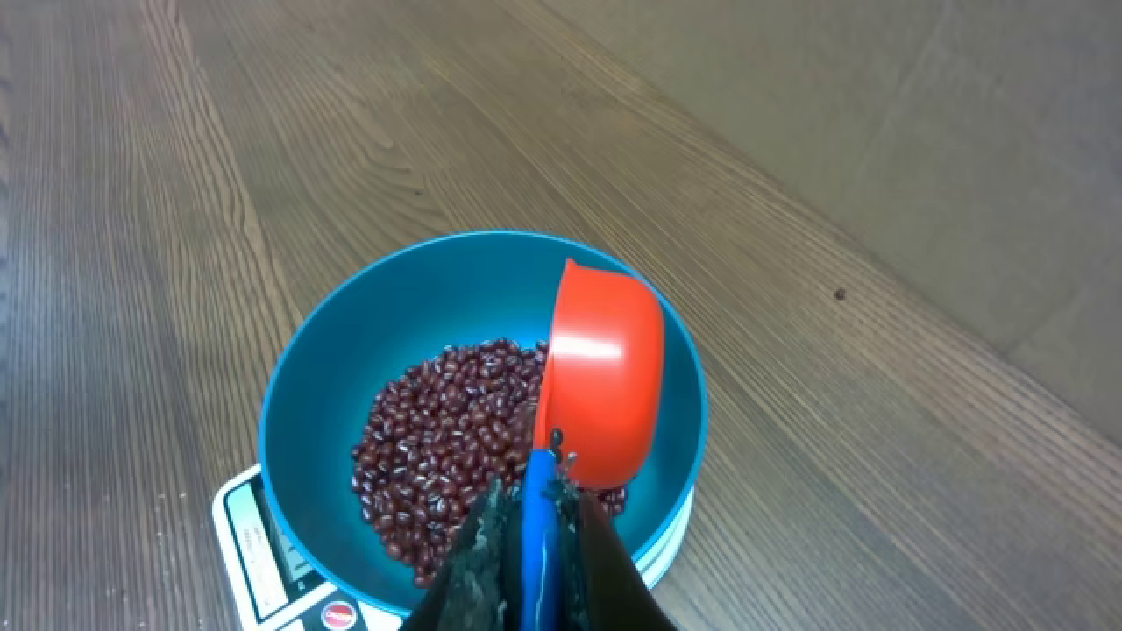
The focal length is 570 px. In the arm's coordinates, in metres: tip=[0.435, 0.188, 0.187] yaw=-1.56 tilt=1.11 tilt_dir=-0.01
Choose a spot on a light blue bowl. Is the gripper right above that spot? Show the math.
Light blue bowl: pixel (307, 395)
Where the gripper would land: (555, 521)
Error right in the image: about -0.098 m
Error up in the image: about 0.088 m
Image right, in the arm's axes = (cos(yaw), sin(yaw)) = (cos(-1.56), sin(-1.56)) = (0.011, -1.000)
Image up, in the arm's axes = (-sin(yaw), cos(yaw)) = (1.000, 0.011)
Move = error right * image right + error up * image up = -0.098 * (0.011, -1.000) + 0.088 * (1.000, 0.011) = (0.087, 0.099) m
Goal = tip + move = (0.435, 0.188) + (0.087, 0.099) = (0.522, 0.287) m
Distance to move = sqrt(0.087^2 + 0.099^2) = 0.132 m
Lined up (within 0.02 m)? 0.132 >= 0.02, so no
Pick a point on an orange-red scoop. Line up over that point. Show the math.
Orange-red scoop: pixel (605, 377)
Where the gripper would land: (555, 521)
Error right in the image: about 0.012 m
Error up in the image: about 0.042 m
Image right, in the arm's axes = (cos(yaw), sin(yaw)) = (cos(-1.56), sin(-1.56)) = (0.011, -1.000)
Image up, in the arm's axes = (-sin(yaw), cos(yaw)) = (1.000, 0.011)
Move = error right * image right + error up * image up = 0.012 * (0.011, -1.000) + 0.042 * (1.000, 0.011) = (0.042, -0.012) m
Goal = tip + move = (0.435, 0.188) + (0.042, -0.012) = (0.477, 0.176) m
Distance to move = sqrt(0.042^2 + (-0.012)^2) = 0.044 m
Already lined up (within 0.02 m)? 0.044 >= 0.02, so no
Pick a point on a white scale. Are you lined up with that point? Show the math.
White scale: pixel (248, 528)
Where the gripper would land: (555, 521)
Error right in the image: about -0.136 m
Error up in the image: about 0.054 m
Image right, in the arm's axes = (cos(yaw), sin(yaw)) = (cos(-1.56), sin(-1.56)) = (0.011, -1.000)
Image up, in the arm's axes = (-sin(yaw), cos(yaw)) = (1.000, 0.011)
Move = error right * image right + error up * image up = -0.136 * (0.011, -1.000) + 0.054 * (1.000, 0.011) = (0.053, 0.137) m
Goal = tip + move = (0.435, 0.188) + (0.053, 0.137) = (0.488, 0.325) m
Distance to move = sqrt(0.053^2 + 0.137^2) = 0.147 m
Lined up (within 0.02 m)? 0.147 >= 0.02, so no
